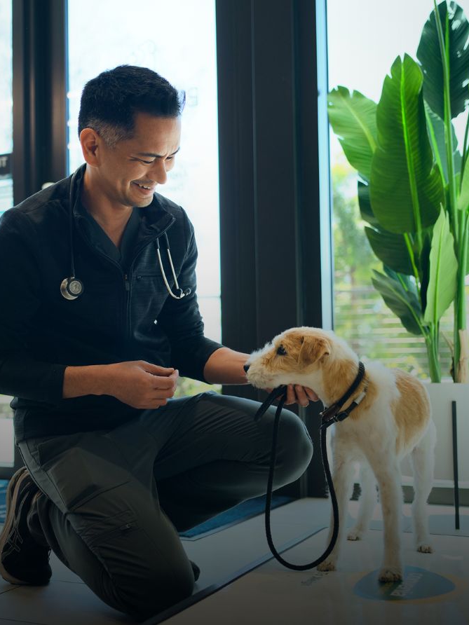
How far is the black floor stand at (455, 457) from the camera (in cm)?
233.0
